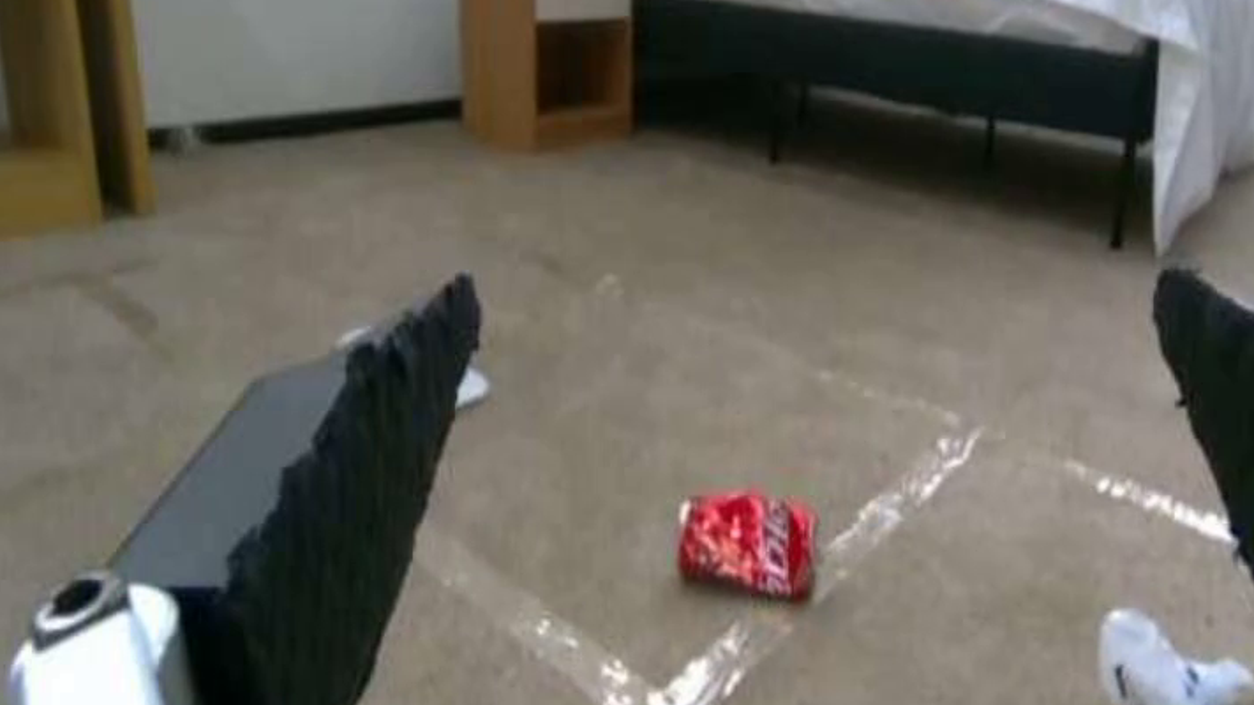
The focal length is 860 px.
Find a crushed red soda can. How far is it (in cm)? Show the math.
Pixel: (743, 538)
Edges: (681, 531), (813, 553)
Span in pixels = √((813 - 681)² + (553 - 531)²) = 134 px
Actual span ≈ 12.7 cm
Distance from the camera = focal length × actual span / span in pixels = 860 × 12.7 / 134 = 81.5 cm
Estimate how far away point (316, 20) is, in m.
2.367
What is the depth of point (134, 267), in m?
1.443
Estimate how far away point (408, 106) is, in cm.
260.4
